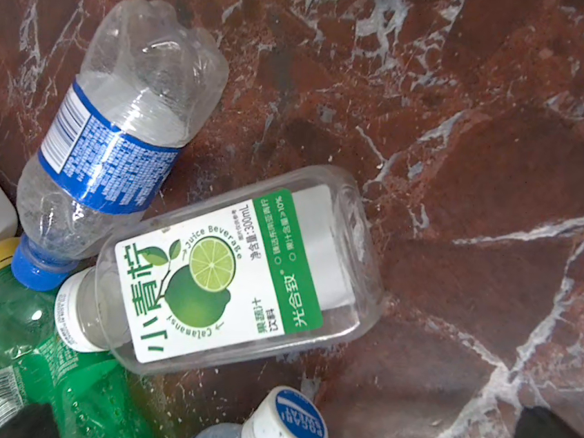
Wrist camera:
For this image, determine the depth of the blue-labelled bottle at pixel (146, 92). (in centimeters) About 19.8 centimeters
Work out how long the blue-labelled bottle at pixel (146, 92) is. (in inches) About 6.1 inches
